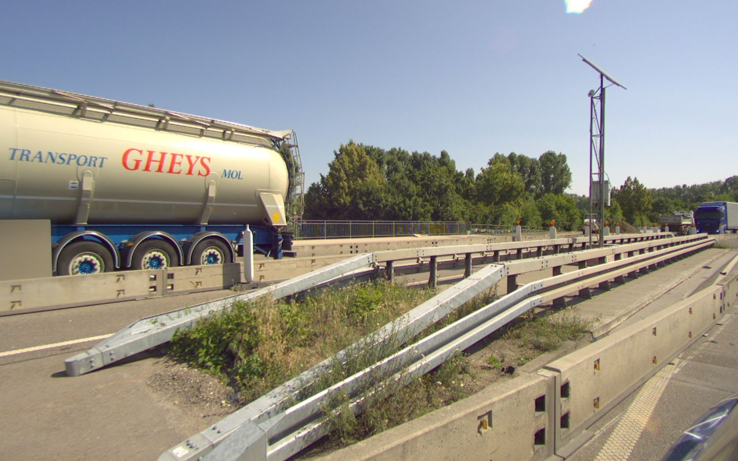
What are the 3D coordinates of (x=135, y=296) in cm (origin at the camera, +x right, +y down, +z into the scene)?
(-425, 115, 781)

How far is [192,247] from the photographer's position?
33.5 ft

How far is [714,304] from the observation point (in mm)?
6278

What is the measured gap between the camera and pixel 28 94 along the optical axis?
7.83 metres

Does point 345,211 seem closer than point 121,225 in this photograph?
No

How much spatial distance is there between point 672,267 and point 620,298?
7.29 m

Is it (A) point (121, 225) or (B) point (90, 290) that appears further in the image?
(A) point (121, 225)

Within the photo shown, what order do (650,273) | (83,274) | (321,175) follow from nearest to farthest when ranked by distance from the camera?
(83,274) → (650,273) → (321,175)

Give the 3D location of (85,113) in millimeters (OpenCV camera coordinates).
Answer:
(-5710, -2267, 8460)

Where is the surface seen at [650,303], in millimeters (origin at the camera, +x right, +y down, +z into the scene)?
(4992, 1234, 8075)

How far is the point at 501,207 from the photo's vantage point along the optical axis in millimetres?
50843

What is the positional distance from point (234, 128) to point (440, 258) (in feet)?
19.6

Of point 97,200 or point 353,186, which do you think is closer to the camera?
point 97,200

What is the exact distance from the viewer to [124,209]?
901 centimetres

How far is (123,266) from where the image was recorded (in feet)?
28.5

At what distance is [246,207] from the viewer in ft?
36.3

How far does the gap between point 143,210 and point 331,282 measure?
510 centimetres

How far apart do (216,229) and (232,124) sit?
2.53 metres

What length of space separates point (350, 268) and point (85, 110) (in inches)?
254

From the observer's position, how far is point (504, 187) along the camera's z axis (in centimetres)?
5341

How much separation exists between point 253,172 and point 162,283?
3733 mm

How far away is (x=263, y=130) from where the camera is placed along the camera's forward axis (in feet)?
36.6

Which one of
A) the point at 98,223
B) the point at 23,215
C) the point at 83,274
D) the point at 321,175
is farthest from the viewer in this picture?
the point at 321,175
